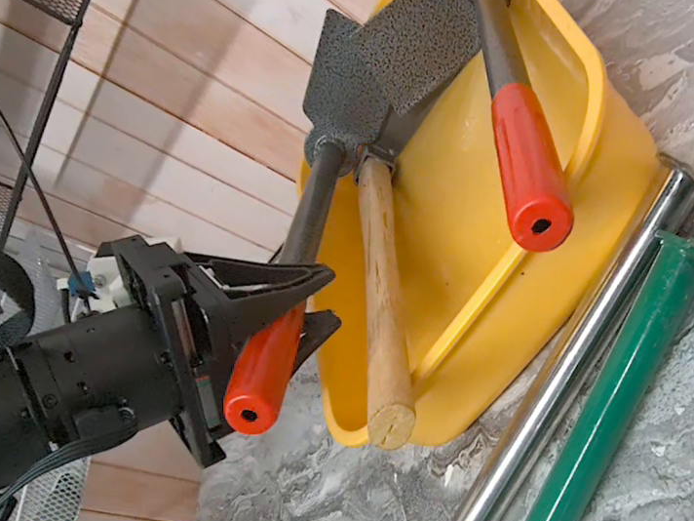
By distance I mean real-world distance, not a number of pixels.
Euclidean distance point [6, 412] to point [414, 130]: 40.2 centimeters
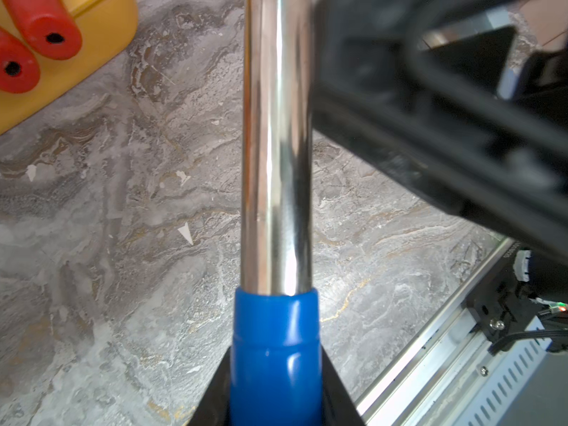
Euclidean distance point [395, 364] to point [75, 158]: 35.6 centimeters
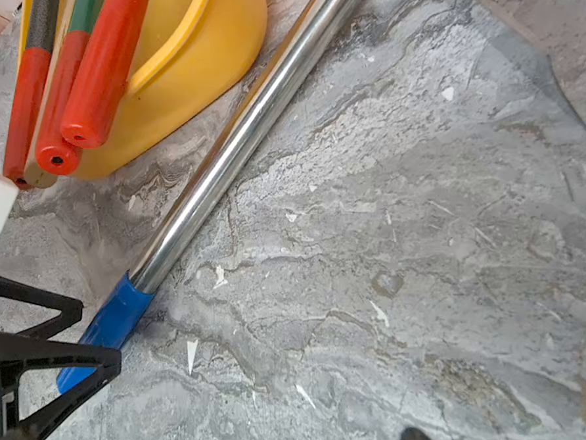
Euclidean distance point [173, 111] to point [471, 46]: 18.0 centimeters
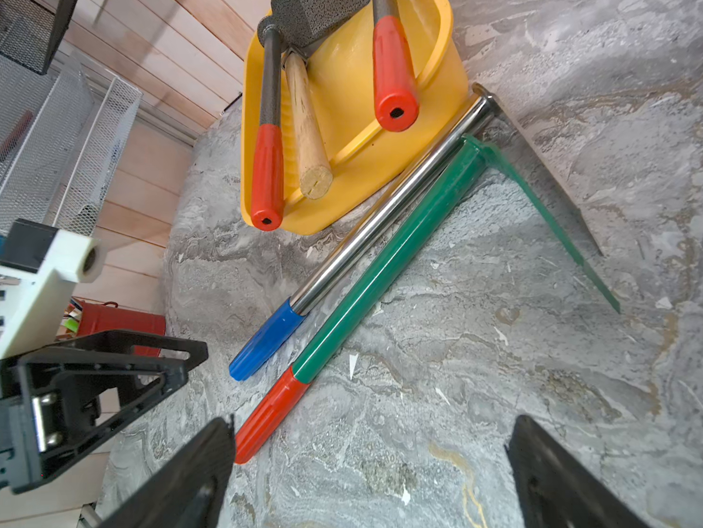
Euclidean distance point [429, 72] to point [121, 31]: 71.9 centimeters
